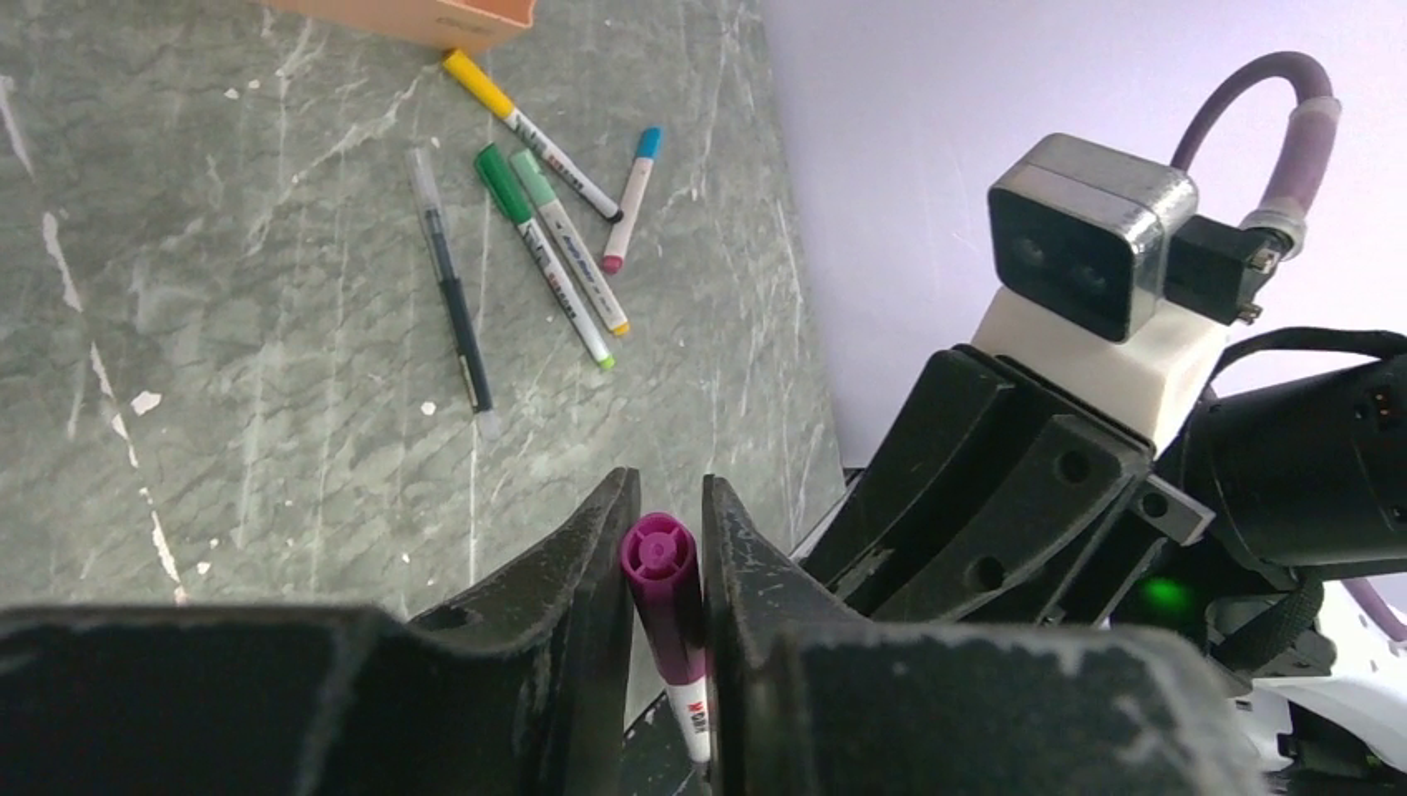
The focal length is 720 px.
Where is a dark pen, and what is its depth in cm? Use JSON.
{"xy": [422, 178], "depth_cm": 33.0}
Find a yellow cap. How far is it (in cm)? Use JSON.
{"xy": [462, 67], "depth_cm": 35.6}
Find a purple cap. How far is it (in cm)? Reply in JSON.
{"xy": [657, 548], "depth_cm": 11.4}
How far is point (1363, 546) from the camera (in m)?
0.20
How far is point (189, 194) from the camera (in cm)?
25.5
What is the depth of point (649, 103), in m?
0.51
